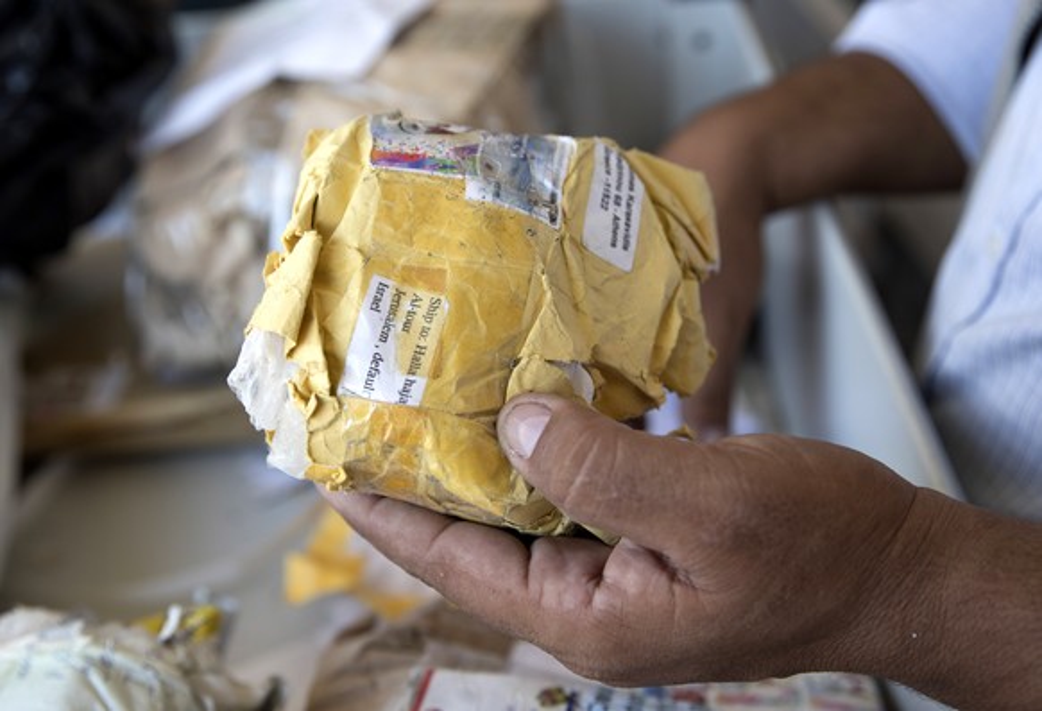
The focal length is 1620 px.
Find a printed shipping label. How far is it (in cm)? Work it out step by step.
Pixel: (613, 210)
Edge pixels: (607, 145), (618, 267)
Size in the image = sqrt((618 - 607)**2 + (267 - 145)**2) = 122 px
Actual size ~ 3.7 cm
Distance from the camera = focal length * actual size / size in the image = 1620 * 3.7 / 122 = 49.1 cm
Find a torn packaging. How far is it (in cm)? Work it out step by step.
Pixel: (469, 305)
Edge pixels: (237, 391), (709, 215)
Size in the image = sqrt((709 - 237)**2 + (391 - 215)**2) = 504 px
Actual size ~ 14.7 cm
Distance from the camera = focal length * actual size / size in the image = 1620 * 14.7 / 504 = 47.2 cm
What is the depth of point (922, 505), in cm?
48.1
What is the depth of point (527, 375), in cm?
46.6
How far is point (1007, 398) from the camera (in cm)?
63.6
